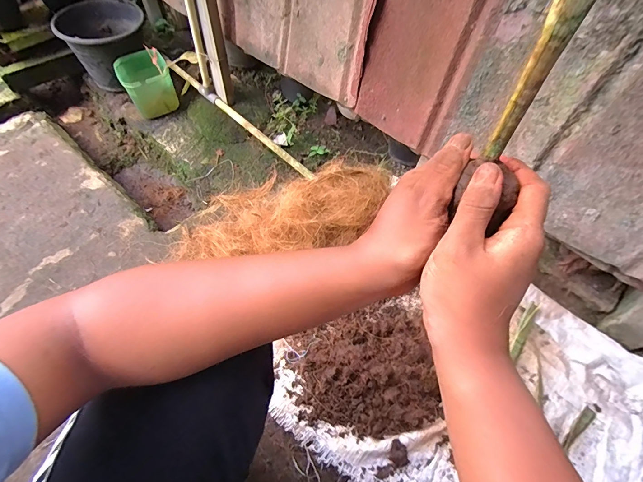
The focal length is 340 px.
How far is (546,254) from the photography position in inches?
33.83

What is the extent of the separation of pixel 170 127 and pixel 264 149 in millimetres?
344

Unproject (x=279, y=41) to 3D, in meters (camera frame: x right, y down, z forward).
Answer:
(-0.105, -0.485, 0.788)

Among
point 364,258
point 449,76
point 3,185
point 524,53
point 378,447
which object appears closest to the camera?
point 364,258

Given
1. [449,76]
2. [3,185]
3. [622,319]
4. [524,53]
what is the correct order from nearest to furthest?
[524,53], [449,76], [622,319], [3,185]

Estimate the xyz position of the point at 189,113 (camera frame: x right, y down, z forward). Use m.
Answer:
(-0.441, -0.425, 1.066)

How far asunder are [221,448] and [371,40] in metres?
0.70

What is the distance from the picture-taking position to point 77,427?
0.30 m

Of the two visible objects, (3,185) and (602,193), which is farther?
(3,185)

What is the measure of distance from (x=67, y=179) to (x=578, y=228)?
124.3 centimetres

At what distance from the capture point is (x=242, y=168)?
38.55 inches

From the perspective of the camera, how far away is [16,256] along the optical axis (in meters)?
0.83

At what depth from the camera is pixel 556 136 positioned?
1.786 feet

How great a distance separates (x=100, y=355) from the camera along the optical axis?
0.25 m

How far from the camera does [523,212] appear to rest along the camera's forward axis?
0.25 m

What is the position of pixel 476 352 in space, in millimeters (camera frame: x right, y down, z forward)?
(99, 71, 232)

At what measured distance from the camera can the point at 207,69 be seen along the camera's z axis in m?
0.96

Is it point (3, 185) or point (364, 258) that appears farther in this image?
point (3, 185)

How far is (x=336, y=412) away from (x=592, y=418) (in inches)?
19.93

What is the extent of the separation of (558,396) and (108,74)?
5.157 ft

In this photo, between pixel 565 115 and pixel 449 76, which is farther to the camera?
pixel 449 76

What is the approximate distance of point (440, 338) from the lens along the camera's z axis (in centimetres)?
24.6

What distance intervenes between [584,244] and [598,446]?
40.6cm
